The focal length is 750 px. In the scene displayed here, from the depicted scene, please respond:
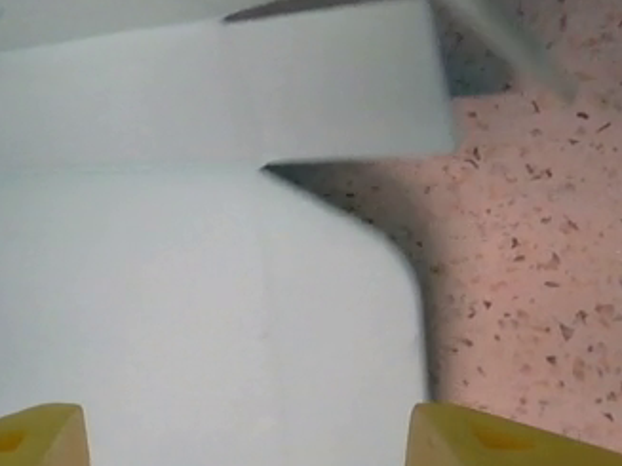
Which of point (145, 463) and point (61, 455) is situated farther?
point (145, 463)

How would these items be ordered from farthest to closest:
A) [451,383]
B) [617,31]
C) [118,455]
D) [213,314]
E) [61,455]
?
[118,455] > [213,314] > [451,383] > [617,31] > [61,455]

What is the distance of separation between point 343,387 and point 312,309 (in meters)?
0.021

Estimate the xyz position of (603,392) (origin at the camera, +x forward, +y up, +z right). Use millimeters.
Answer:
(168, -33, 61)

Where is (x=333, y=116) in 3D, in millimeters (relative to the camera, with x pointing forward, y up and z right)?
(193, 30, 6)

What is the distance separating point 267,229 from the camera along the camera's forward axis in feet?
0.675

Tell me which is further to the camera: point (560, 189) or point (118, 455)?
point (118, 455)

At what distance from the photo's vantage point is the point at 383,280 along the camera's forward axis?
190 millimetres

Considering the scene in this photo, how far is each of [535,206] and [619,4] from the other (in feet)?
0.152

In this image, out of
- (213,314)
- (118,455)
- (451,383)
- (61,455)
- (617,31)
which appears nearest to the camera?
(61,455)

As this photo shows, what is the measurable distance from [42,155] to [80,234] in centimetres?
3.2

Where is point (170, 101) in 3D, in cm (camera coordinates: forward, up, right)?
(21.5, 3.9, -4.2)

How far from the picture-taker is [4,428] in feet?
0.272

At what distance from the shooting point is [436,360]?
185 mm

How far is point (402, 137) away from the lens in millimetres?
185

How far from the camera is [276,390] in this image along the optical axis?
0.679ft

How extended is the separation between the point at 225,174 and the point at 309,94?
0.035m

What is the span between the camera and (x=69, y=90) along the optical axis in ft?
0.761

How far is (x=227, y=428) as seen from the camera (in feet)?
0.709

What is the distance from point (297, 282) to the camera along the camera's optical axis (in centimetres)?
20.2

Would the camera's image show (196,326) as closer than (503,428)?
No

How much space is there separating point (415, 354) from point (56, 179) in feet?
0.440

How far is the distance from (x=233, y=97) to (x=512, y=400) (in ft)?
0.342
